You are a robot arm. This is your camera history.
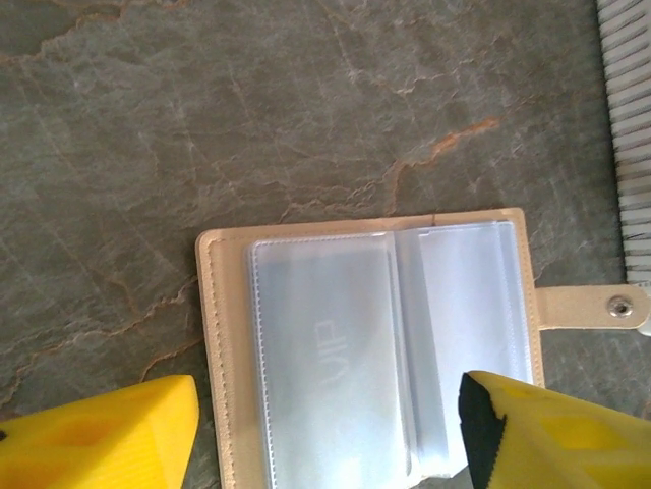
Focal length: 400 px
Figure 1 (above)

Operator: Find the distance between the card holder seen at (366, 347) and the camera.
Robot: 14.0 centimeters
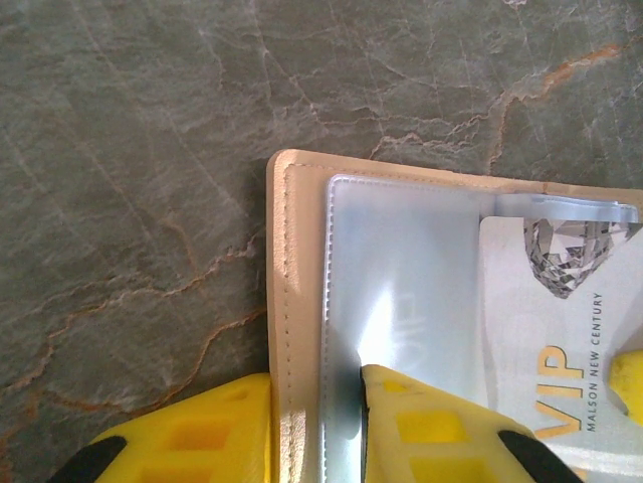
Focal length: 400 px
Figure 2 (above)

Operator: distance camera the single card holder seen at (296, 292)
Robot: 8.9 centimeters
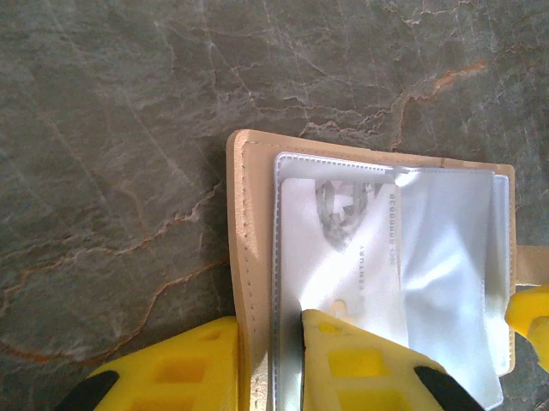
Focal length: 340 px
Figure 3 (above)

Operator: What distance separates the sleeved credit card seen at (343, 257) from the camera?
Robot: 10.2 centimeters
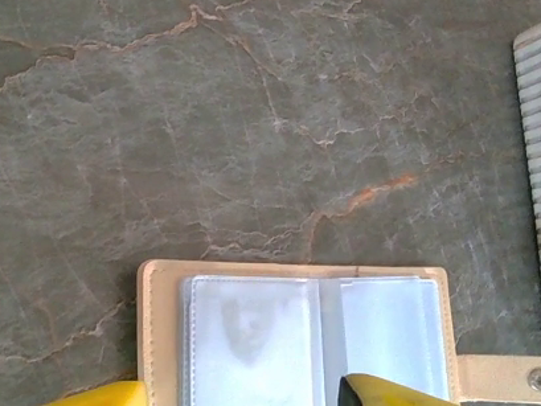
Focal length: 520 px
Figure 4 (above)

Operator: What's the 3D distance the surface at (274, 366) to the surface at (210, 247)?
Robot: 4.6 centimeters
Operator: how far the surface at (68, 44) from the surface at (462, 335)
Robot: 22.3 centimeters
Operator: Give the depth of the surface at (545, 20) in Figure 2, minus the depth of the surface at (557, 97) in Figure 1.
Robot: -9.5 centimeters
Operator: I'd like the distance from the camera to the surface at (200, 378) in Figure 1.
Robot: 12.1 centimeters
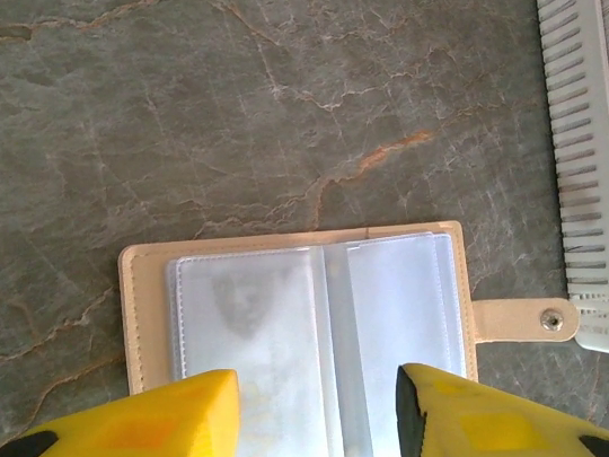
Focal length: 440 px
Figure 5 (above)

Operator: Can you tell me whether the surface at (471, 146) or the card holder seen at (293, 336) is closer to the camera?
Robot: the card holder seen at (293, 336)
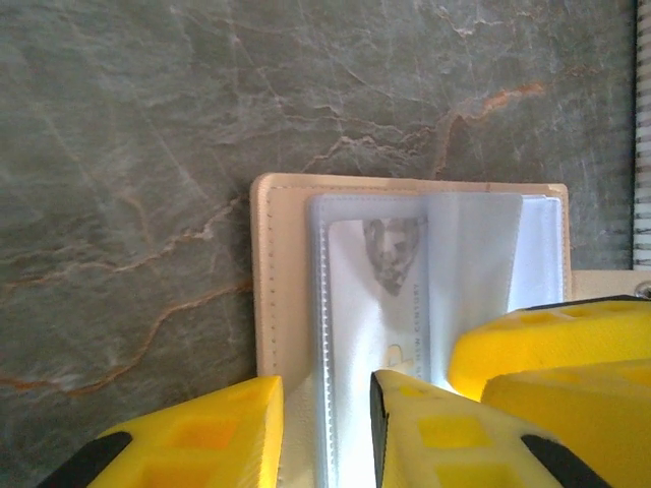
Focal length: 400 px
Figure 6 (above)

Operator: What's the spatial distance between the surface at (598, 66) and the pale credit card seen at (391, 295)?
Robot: 20.8 centimeters
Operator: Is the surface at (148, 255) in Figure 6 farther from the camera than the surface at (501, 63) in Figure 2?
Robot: no
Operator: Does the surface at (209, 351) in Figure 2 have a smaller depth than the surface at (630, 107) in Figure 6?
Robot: yes
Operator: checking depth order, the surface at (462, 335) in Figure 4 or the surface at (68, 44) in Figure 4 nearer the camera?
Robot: the surface at (68, 44) in Figure 4
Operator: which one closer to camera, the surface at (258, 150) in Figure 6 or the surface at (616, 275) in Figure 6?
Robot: the surface at (258, 150) in Figure 6
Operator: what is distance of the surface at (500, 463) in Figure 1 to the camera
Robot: 7.1 centimeters
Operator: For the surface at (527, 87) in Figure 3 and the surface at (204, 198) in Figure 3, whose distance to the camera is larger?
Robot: the surface at (527, 87) in Figure 3
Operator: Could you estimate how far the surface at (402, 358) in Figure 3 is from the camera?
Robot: 6.5 centimeters
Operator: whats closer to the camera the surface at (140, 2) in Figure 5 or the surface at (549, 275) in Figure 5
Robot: the surface at (140, 2) in Figure 5
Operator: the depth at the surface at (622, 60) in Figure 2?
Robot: 16.3 centimeters
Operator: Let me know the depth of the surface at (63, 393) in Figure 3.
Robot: 7.2 centimeters
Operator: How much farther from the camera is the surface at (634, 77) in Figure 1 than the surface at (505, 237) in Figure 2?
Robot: 13.2 centimeters
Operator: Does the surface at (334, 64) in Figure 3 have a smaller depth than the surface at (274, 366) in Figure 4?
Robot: yes
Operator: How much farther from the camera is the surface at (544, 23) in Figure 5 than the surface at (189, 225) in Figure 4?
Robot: 11.0 centimeters
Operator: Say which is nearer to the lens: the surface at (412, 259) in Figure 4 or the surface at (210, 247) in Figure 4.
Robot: the surface at (210, 247) in Figure 4
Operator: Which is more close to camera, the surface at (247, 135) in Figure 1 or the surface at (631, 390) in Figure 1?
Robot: the surface at (247, 135) in Figure 1
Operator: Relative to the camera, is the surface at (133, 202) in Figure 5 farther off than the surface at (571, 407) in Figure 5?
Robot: no
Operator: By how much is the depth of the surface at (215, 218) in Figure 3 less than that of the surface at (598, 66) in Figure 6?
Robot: 13.1 centimeters
